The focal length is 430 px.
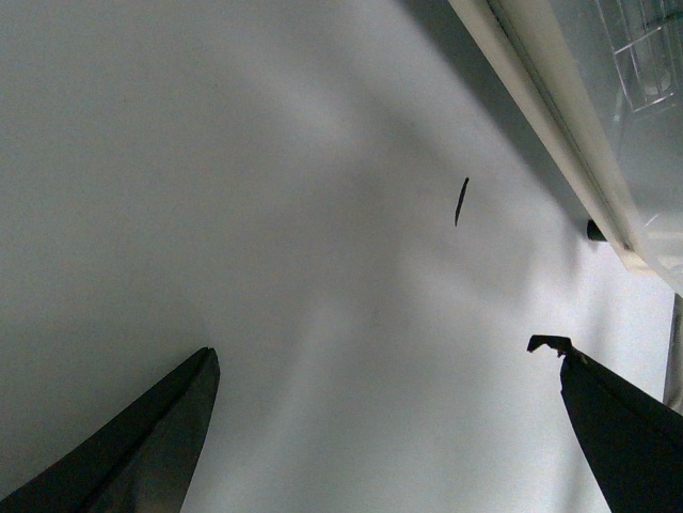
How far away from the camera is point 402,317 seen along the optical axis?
15.2 centimetres

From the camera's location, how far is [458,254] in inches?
7.00

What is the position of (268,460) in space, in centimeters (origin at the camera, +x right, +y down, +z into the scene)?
(-1.9, 5.2, 11.1)

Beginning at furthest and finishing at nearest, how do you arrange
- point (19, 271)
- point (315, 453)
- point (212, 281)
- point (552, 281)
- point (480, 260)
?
point (552, 281) → point (480, 260) → point (315, 453) → point (212, 281) → point (19, 271)

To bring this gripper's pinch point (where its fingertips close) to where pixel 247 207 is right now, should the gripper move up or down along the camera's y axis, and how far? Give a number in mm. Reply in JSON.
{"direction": "up", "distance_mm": 35}

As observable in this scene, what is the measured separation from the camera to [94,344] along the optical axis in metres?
0.084

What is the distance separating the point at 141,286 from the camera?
0.090m

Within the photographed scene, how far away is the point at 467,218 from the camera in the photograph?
18.2cm

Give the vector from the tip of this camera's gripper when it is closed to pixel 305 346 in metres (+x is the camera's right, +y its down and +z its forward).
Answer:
(-0.019, 0.002, 0.018)

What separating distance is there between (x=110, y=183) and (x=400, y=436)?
0.409ft

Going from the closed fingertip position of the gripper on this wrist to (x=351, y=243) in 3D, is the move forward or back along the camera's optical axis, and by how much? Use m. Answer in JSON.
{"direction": "forward", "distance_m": 0.030}

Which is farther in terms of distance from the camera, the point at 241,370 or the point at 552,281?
the point at 552,281

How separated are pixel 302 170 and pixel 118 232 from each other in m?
0.050

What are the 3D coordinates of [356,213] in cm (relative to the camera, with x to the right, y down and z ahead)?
(0.5, -1.5, 13.2)

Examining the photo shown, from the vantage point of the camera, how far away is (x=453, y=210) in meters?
0.172

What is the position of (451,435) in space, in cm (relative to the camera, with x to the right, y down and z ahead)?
(4.7, 7.3, 18.0)

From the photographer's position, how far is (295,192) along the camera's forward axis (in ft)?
0.380

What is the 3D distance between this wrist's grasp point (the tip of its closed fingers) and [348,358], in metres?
0.032

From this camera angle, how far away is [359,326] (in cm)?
13.5

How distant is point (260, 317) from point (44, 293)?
0.047 metres

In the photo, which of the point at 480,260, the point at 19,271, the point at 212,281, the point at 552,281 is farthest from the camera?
the point at 552,281

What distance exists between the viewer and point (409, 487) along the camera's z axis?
0.521 feet

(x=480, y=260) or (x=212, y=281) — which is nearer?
(x=212, y=281)

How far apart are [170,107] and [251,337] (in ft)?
0.186

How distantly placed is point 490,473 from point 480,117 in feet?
0.552

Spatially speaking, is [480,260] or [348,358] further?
[480,260]

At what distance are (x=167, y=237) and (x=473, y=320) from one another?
14.1 centimetres
